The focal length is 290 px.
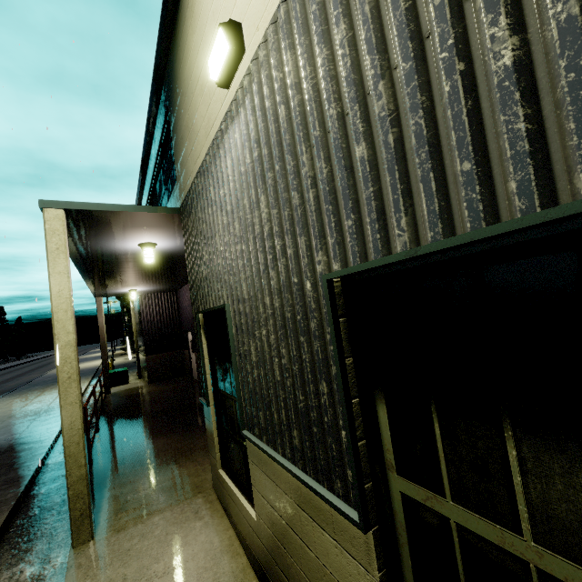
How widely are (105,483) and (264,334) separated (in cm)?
565

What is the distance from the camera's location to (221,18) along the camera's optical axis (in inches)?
116

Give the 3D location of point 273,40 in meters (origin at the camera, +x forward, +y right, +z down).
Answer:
(2.16, -0.13, -1.86)

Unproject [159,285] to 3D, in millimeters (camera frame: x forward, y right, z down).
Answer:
(13609, -6145, -276)

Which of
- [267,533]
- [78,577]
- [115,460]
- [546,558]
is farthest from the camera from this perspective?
[115,460]

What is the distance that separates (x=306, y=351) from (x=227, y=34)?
276 centimetres

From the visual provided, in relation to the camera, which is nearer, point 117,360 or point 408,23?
point 408,23

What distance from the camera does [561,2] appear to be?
0.84 metres

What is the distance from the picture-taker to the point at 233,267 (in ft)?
10.8

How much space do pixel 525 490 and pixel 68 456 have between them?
530 cm

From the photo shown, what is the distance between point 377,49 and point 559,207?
1.12 m

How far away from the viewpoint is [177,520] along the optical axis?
4402mm

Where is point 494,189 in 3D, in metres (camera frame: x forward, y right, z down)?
(1.02, 0.72, -0.36)

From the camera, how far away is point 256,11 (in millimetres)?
2328

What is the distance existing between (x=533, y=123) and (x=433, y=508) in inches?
69.8

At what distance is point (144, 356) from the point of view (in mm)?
15758

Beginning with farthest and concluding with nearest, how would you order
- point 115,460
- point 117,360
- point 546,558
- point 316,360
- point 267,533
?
point 117,360 → point 115,460 → point 267,533 → point 316,360 → point 546,558

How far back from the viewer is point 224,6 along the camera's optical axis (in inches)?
113

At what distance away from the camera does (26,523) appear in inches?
214

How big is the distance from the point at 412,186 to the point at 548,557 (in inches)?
61.2

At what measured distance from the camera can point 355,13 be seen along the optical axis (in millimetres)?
1484

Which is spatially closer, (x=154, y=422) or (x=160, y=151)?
(x=160, y=151)
